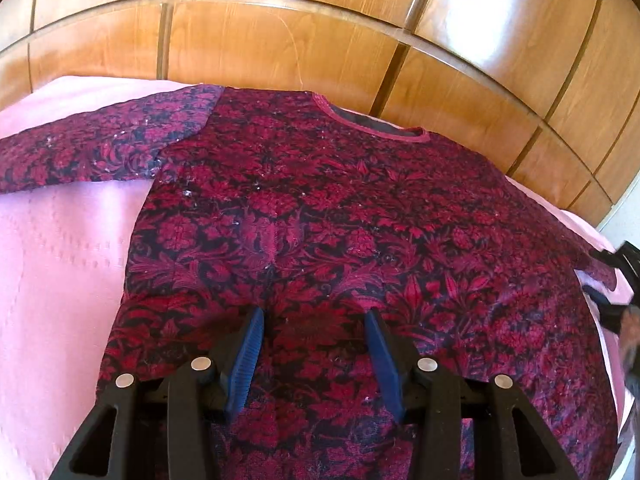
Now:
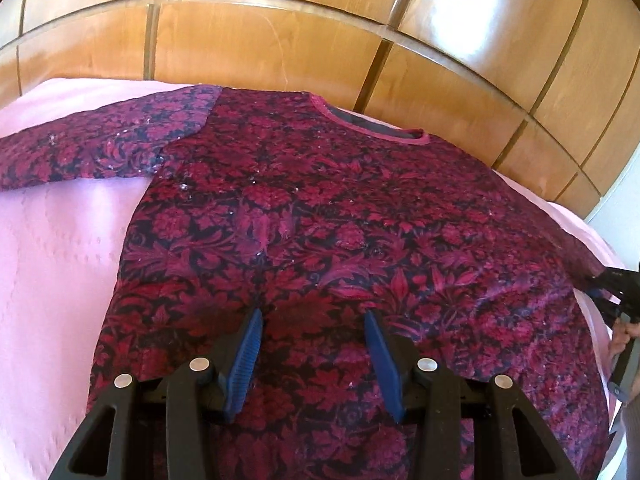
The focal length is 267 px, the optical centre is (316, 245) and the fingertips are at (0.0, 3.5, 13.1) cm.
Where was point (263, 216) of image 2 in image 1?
[270, 225]
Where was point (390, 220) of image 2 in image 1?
[400, 225]
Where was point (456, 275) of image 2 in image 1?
[469, 281]
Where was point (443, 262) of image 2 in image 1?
[455, 268]
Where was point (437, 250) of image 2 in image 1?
[448, 255]
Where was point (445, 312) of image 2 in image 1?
[460, 319]
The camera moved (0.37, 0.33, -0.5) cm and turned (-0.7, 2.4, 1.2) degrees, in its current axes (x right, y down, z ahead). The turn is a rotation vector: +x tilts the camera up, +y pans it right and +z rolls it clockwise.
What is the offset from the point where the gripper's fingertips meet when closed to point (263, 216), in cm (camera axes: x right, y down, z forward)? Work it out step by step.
Same point in image 1: (270, 225)
Lens distortion: small
Without the rotation = (270, 225) rotated by (0.7, -2.4, -1.2) degrees = (258, 223)
Parallax in y = 223 - 216 = 7 px, too small to triangulate
Depth: about 14.2 cm
Right of the camera = (x - centre x) * depth / focal length = (263 - 316) * 14.2 / 267 = -2.8 cm
Down from the camera = (y - centre y) * depth / focal length = (216 - 245) * 14.2 / 267 = -1.5 cm
Offset = (right, down, depth) - fingertips = (-2.8, -1.5, 14.2) - (0.0, 3.5, 13.1) = (-2.8, -5.0, 1.1) cm
Between the fingers? no
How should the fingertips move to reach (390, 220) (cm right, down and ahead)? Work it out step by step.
Same point in image 1: (400, 225)
Lens distortion: small
Without the rotation = (400, 225) rotated by (0.7, -2.4, -1.2) degrees = (387, 220)
Parallax in x = 387 - 390 = -3 px, too small to triangulate
Depth: about 17.0 cm
Right of the camera: about 4.9 cm
Down from the camera: about -1.6 cm
Offset = (right, down, depth) - fingertips = (4.9, -1.6, 17.0) - (0.0, 3.5, 13.1) = (4.9, -5.1, 3.9) cm
Between the fingers? no
